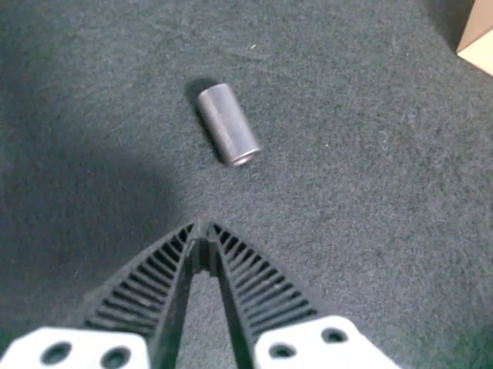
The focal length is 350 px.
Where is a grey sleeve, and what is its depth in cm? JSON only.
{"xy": [227, 134], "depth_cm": 14.3}
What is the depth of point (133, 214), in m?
0.142
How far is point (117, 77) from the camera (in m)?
0.153
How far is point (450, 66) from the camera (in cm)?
18.6
